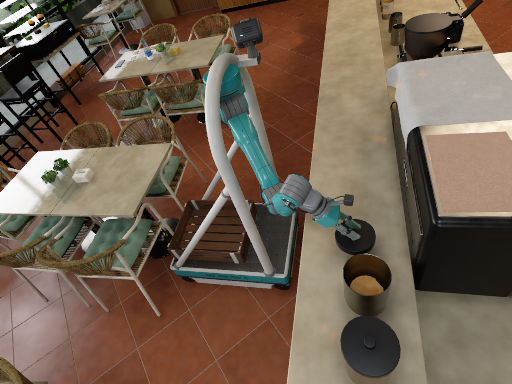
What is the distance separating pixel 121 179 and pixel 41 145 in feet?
10.01

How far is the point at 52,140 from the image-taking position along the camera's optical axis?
427.0 cm

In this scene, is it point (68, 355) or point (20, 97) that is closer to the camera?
point (68, 355)

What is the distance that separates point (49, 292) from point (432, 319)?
275.6 cm

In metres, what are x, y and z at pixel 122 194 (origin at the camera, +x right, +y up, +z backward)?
(-0.832, -0.016, -1.943)

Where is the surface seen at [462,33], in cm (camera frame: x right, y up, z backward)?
(131.6, 101.0, -198.7)

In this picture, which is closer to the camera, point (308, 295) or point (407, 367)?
point (407, 367)

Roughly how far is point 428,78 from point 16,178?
2.76 metres

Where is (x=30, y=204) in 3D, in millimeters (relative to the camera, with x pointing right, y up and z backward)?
(-1523, -84, -2106)

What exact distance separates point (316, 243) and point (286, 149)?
2057 millimetres

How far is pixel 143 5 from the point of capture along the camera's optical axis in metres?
6.57

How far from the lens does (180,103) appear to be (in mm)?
2932

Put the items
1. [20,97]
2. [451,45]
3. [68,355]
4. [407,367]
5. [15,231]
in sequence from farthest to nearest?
[20,97]
[15,231]
[68,355]
[451,45]
[407,367]

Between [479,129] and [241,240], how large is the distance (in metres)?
1.52

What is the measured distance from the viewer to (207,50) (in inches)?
122.89

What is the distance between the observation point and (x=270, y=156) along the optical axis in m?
1.87

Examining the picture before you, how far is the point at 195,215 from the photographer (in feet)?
7.74

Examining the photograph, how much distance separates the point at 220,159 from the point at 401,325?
800mm

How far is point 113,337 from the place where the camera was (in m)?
2.14

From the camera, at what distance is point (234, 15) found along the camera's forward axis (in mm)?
5835

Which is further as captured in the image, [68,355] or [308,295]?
[68,355]

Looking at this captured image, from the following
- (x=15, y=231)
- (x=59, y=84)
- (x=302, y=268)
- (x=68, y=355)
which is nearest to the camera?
(x=302, y=268)

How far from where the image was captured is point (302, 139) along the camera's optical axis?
9.969ft
